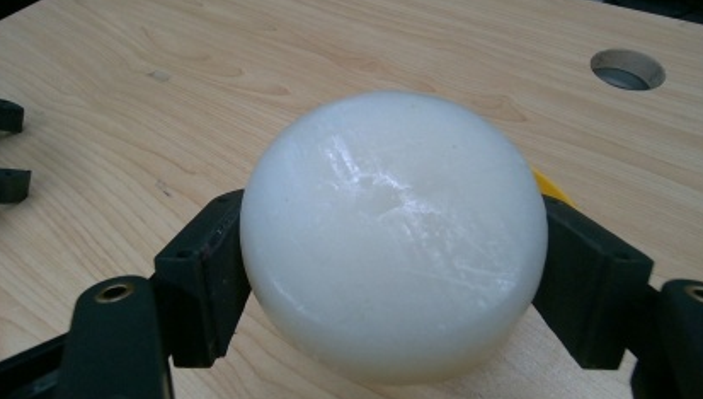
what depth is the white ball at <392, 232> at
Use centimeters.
approximately 7.2 centimeters
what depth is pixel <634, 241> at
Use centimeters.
approximately 19.7 centimeters
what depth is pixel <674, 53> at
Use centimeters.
approximately 28.4 centimeters
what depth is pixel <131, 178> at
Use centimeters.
approximately 24.8 centimeters
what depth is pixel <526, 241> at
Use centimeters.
approximately 7.4 centimeters
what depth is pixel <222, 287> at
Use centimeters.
approximately 7.6 centimeters
